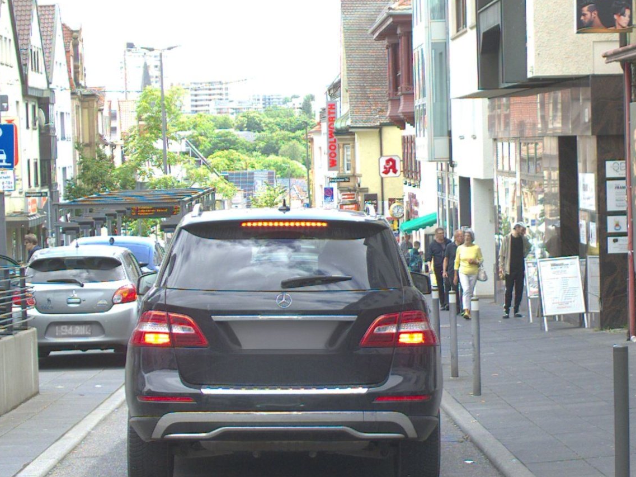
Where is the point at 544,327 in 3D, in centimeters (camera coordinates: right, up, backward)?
(357, -140, -3023)

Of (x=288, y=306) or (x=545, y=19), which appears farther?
(x=545, y=19)

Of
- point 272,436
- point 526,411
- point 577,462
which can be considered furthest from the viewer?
point 526,411

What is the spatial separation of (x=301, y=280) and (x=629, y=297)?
17472 millimetres

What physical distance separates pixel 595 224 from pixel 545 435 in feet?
55.9

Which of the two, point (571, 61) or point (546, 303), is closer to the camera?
point (571, 61)

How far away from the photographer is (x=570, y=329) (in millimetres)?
29211

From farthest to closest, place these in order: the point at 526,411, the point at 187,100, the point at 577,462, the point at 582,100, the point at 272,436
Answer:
1. the point at 187,100
2. the point at 582,100
3. the point at 526,411
4. the point at 577,462
5. the point at 272,436

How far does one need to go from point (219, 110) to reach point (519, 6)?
3771 cm

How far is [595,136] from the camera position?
2888 cm

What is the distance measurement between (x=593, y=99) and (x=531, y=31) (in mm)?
1413

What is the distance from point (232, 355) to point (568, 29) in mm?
17432

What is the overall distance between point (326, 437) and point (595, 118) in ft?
60.3

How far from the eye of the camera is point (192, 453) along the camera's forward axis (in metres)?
11.7

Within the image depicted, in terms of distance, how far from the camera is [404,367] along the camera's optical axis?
10935 mm

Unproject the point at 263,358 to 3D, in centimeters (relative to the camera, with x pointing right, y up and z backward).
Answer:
(-31, -68, -1093)

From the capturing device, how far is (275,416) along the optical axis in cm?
1082

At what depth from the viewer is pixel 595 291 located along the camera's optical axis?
29.0 m

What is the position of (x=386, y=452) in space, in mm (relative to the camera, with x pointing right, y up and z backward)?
(421, -1300, -11710)

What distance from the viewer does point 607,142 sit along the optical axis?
27.8m

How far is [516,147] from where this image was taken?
40.3 metres

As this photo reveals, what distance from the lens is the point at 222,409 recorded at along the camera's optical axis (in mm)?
10838

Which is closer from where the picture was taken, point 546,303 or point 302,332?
point 302,332
